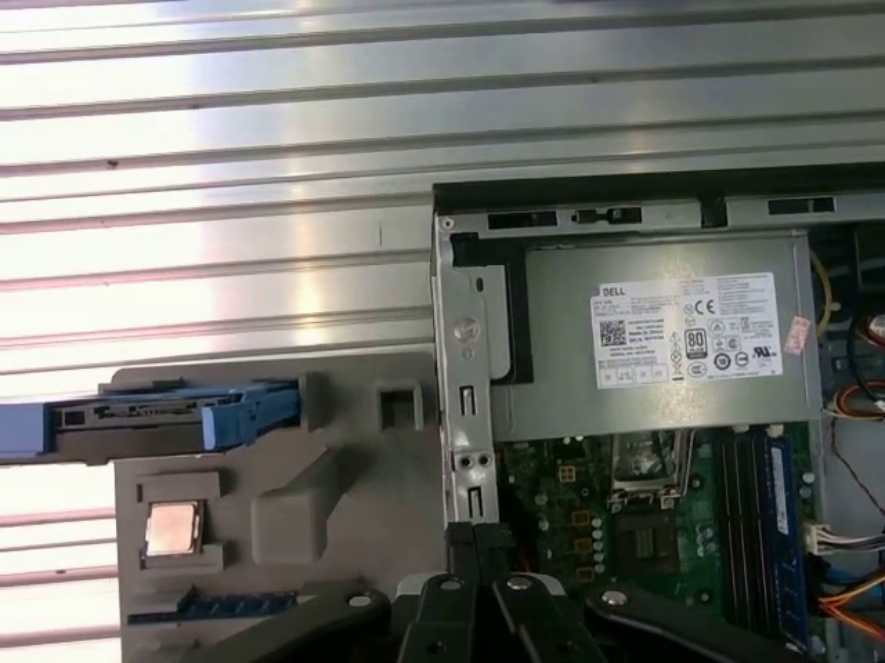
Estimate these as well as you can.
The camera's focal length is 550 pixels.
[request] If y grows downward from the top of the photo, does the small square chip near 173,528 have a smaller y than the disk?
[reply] no
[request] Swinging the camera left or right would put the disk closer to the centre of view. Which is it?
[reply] left
